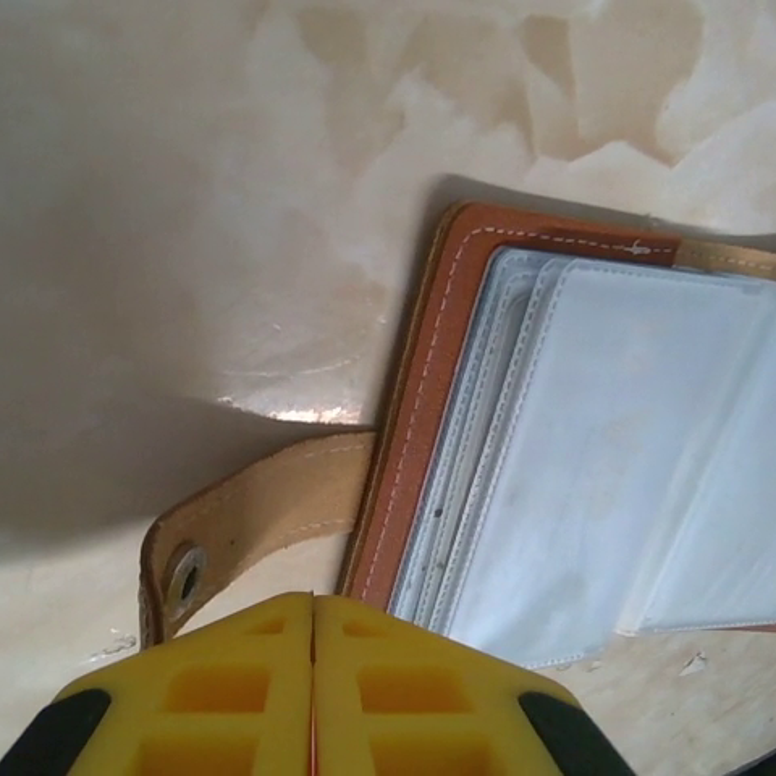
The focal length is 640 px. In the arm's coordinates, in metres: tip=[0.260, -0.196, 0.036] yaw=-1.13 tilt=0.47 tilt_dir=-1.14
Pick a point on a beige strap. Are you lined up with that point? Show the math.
Beige strap: pixel (299, 493)
Where the gripper would land: (257, 539)
Gap right in the picture ≈ 0.008 m
Gap up in the picture ≈ 0.006 m
Picture right, in the arm's axes = (cos(yaw), sin(yaw)) = (cos(-1.13), sin(-1.13)) = (0.427, -0.904)
Picture up, in the arm's axes = (-sin(yaw), cos(yaw)) = (0.904, 0.427)
Move = gap right · picture right + gap up · picture up = 0.008 · (0.427, -0.904) + 0.006 · (0.904, 0.427) = (0.009, -0.005) m
Goal = tip + move = (0.260, -0.196) + (0.009, -0.005) = (0.269, -0.201) m
Length of the move = √(0.009² + (-0.005)²) = 0.010 m
Lined up (within 0.02 m)? 0.010 < 0.02, so yes
